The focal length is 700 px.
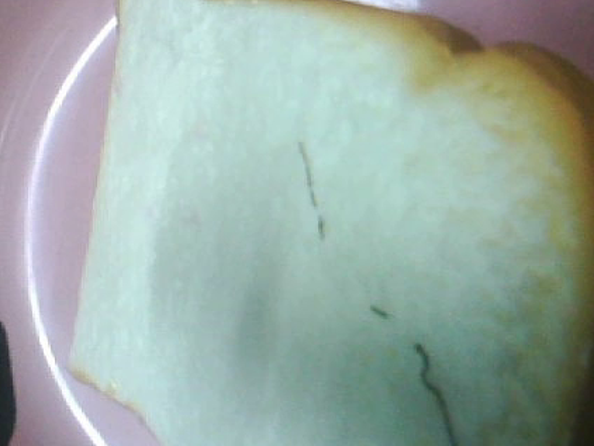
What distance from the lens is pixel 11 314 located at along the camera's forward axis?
19.7cm

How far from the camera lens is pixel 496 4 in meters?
0.143

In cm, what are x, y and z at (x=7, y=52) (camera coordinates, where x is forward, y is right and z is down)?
(17.7, -7.4, -4.4)

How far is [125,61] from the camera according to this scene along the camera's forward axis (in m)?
0.156

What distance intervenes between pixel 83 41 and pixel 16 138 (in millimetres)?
33

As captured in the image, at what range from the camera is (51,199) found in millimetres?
191

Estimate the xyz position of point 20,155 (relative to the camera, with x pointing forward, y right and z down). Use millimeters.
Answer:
(189, -75, -18)

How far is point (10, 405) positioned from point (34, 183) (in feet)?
0.269

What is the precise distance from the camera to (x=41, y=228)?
19.3 cm

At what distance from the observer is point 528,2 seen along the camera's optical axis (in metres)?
0.140

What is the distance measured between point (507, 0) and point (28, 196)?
0.132m

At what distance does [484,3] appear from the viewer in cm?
14.4

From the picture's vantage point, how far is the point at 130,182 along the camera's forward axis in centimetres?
15.7

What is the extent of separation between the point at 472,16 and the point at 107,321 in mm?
107

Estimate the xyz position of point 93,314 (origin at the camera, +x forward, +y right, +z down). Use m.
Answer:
(0.171, -0.049, 0.022)

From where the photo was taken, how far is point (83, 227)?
191 millimetres

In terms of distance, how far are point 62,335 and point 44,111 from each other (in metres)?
0.062
